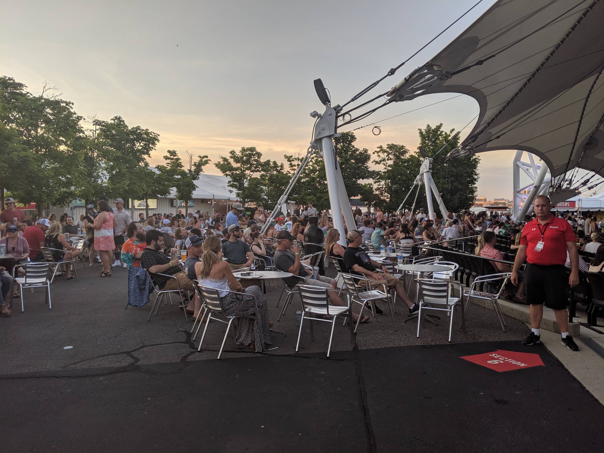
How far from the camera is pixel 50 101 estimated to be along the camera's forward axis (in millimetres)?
21391

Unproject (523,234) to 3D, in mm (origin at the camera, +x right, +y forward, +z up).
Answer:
(2678, 5141, -102)

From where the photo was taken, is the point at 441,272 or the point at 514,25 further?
the point at 514,25

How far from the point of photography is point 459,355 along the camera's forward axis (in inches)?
188

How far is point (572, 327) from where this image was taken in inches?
203

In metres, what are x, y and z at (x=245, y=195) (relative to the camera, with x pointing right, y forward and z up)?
(-5.09, 38.56, 2.81)

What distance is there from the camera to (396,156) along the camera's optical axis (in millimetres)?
40281

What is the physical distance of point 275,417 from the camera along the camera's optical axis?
3402mm

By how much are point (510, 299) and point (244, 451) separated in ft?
18.6

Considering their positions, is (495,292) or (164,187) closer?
(495,292)

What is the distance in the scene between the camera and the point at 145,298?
7004 millimetres

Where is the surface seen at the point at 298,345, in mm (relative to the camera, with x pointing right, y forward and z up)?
(-40, 5055, -1408)

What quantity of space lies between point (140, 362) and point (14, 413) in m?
1.35

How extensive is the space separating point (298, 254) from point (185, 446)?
12.7 ft

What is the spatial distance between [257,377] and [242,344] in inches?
41.7

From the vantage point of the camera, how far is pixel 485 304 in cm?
712

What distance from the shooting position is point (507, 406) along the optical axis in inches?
139

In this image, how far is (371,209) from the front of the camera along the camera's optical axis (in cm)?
5225

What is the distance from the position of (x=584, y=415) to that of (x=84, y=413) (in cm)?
401

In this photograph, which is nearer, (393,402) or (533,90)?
(393,402)

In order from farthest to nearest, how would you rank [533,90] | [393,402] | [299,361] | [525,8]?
1. [533,90]
2. [525,8]
3. [299,361]
4. [393,402]

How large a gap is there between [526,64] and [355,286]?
7036 mm

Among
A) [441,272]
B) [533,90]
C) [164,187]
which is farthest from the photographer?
[164,187]
